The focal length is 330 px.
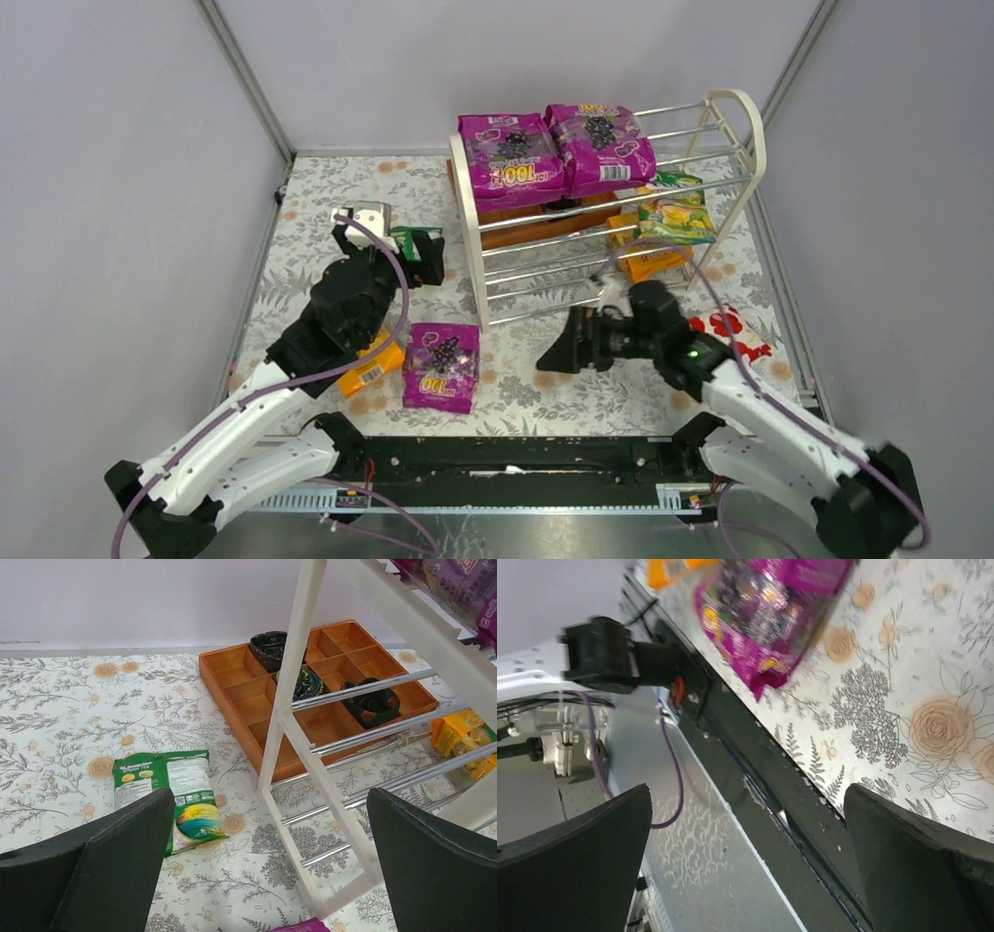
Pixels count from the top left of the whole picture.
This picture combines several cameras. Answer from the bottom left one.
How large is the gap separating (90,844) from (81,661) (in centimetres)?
60.7

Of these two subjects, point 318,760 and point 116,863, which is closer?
point 116,863

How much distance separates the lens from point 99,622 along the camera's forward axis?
0.61 m

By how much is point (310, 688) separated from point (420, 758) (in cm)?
22.3

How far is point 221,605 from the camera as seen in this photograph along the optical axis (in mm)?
623

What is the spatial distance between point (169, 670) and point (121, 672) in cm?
8.1

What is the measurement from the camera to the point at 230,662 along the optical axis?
60.9cm

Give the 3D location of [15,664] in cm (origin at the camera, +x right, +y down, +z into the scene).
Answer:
(-38.8, -13.5, 59.2)

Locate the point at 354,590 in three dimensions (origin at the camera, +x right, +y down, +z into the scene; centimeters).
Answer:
(20.7, -30.4, 63.9)

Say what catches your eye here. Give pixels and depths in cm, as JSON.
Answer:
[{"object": "brown tray", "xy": [337, 670], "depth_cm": 63.8}, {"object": "green-white bag", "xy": [191, 778], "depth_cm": 45.7}]

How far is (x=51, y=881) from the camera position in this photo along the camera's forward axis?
0.07 metres

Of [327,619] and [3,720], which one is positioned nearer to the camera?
[3,720]

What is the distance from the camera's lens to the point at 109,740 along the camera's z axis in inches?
20.37

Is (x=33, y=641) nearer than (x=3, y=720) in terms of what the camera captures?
No

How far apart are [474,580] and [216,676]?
0.50m

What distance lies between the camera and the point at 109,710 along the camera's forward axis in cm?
55.2

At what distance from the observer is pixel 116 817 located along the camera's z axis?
106 mm

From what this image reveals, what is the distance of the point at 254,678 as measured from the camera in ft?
1.84
